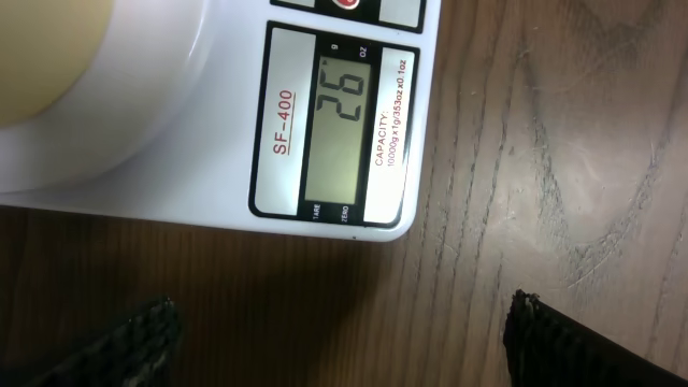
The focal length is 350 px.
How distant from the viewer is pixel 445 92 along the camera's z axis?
5.83 inches

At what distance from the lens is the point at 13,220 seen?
0.141 m

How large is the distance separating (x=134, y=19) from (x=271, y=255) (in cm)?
9.5

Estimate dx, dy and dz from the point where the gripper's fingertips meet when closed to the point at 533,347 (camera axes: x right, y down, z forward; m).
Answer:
(0.048, 0.005, -0.009)

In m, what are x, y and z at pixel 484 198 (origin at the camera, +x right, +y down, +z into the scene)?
(0.060, 0.002, 0.151)

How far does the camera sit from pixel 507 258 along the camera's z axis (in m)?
0.153

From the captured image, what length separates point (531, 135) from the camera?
15.1cm

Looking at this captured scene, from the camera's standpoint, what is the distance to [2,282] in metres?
0.142

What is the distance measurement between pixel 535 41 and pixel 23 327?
247 millimetres

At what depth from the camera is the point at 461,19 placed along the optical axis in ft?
0.481

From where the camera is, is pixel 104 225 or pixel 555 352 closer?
pixel 555 352

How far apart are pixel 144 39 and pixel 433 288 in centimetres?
14.0

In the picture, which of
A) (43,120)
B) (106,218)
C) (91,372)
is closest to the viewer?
(91,372)

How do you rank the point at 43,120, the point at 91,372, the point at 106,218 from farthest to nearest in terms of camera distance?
the point at 106,218, the point at 43,120, the point at 91,372

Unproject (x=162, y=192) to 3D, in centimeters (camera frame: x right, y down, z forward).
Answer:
(-6.4, -0.1, 12.0)

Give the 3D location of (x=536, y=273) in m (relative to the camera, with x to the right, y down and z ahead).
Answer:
(0.085, 0.035, 0.154)

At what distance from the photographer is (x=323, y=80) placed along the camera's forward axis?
12.6 centimetres

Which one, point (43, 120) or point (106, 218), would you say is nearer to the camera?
point (43, 120)

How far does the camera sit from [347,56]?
127mm

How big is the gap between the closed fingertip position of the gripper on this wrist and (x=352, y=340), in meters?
0.063

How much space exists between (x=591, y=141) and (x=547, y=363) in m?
0.113

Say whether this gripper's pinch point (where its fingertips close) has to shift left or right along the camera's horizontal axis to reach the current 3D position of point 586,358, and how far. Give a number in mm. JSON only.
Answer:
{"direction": "right", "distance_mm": 48}

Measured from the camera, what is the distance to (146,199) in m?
0.120

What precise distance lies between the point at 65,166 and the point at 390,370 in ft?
0.473

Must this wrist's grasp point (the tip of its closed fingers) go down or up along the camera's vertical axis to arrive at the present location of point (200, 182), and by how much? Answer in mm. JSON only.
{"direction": "up", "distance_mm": 38}

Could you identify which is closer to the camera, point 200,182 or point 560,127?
point 200,182

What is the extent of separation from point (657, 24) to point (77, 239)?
26.4 cm
